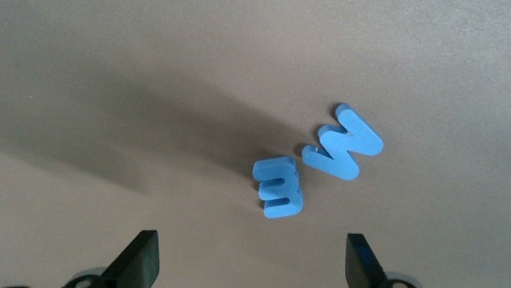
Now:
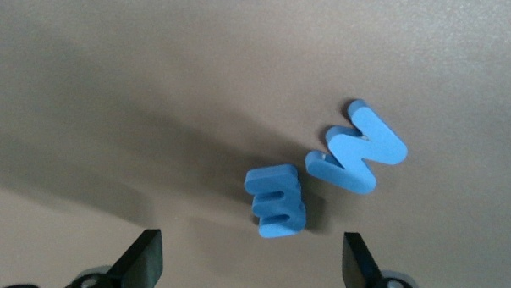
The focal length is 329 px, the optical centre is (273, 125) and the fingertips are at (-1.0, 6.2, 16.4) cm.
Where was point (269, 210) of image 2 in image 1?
[272, 194]
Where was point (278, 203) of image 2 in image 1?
[280, 188]
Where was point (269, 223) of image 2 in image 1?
[272, 205]
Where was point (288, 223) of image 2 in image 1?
[288, 205]
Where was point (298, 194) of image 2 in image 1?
[296, 180]
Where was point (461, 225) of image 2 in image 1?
[434, 208]
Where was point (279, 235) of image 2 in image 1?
[281, 215]
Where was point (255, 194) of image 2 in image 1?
[261, 181]
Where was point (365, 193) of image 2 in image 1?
[350, 179]
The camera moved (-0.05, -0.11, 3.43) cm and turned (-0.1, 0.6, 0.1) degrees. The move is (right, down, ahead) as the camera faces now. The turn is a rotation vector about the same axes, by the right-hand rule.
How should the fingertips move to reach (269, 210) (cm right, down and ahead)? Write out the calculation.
Same point in image 1: (272, 194)
Lens distortion: small
Corrected for the turn = (272, 194) rotated by (0.1, -0.6, -0.1) degrees = (269, 193)
Disparity in y = 193 - 210 = -17 px
Pixels from centre = 193 - 125 = 68 px
Depth = (focal length * move down - pixels from centre * move ahead) / disparity = (329 * (-0.11) - 68 * 3.43) / (-17) = (-36.19 - 233.24) / (-17) = -269.43 / (-17) = 15.8 cm
Right of the camera = (x - centre x) * depth / focal length = (269 - 273) * 15.8 / 329 = -0.2 cm
Down from the camera = (y - centre y) * depth / focal length = (210 - 125) * 15.8 / 329 = 4.1 cm
From the fingertips = (right, down, depth) - fingertips = (-0.2, 4.1, 15.8) - (-1.0, 6.2, 16.4) = (0.8, -2.1, -0.6) cm
Would the fingertips close on that exact spot? no
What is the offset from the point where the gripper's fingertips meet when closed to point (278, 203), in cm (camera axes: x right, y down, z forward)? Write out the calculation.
Same point in image 1: (280, 188)
Lens distortion: small
Corrected for the turn = (280, 188) rotated by (0.1, -0.6, -0.1) degrees = (277, 187)
Disparity in y = 187 - 203 = -16 px
Pixels from centre = 187 - 125 = 62 px
Depth = (focal length * move down - pixels from centre * move ahead) / disparity = (329 * (-0.11) - 62 * 3.43) / (-16) = (-36.19 - 212.66) / (-16) = -248.85 / (-16) = 15.6 cm
Right of the camera = (x - centre x) * depth / focal length = (278 - 273) * 15.6 / 329 = 0.2 cm
Down from the camera = (y - centre y) * depth / focal length = (203 - 125) * 15.6 / 329 = 3.7 cm
From the fingertips = (right, down, depth) - fingertips = (0.2, 3.7, 15.6) - (-1.0, 6.2, 16.4) = (1.2, -2.5, -0.8) cm
Would the fingertips close on that exact spot? no
